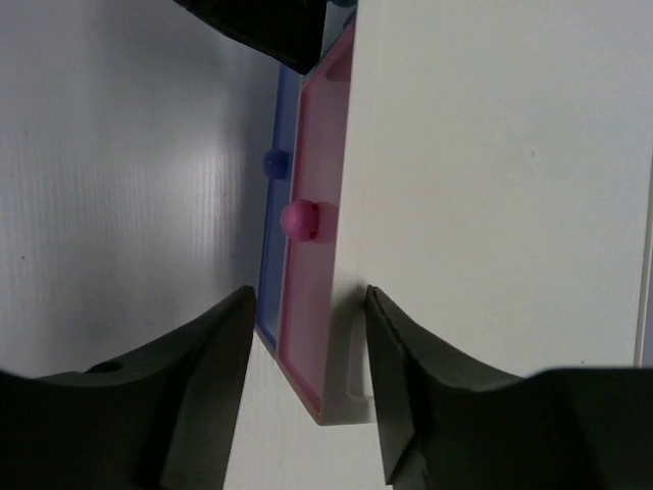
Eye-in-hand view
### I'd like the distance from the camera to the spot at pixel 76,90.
About 250 mm.

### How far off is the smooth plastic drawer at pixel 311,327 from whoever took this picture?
About 158 mm.

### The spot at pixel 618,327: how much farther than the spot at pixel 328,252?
About 41 mm.

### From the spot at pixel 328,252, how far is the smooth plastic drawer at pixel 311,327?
About 31 mm.

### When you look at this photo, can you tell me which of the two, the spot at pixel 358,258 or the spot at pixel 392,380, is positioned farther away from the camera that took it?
The spot at pixel 358,258.

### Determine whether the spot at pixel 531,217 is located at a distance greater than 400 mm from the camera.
Nope.

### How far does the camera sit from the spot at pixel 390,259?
About 149 mm.

